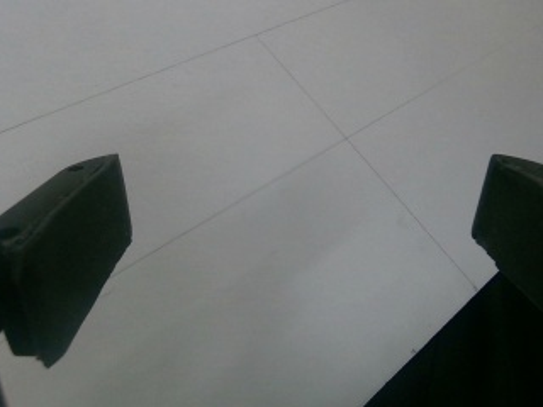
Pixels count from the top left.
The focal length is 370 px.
### quick q: the spot at pixel (270, 38) farther from cam than the spot at pixel (274, 212)?
yep

### quick q: the spot at pixel (117, 51) farther from cam than the spot at pixel (335, 241)?
yep

### What's the distance to the spot at pixel (284, 105) from the camera position (millimeters)?
roughly 217 mm

### Looking from the camera, how much further away is the spot at pixel (267, 273) than the spot at pixel (83, 343) (millimeters)?
roughly 25 mm

### Distance from the spot at pixel (267, 273) to the spot at pixel (284, 105) (millimeters)?
roughly 102 mm

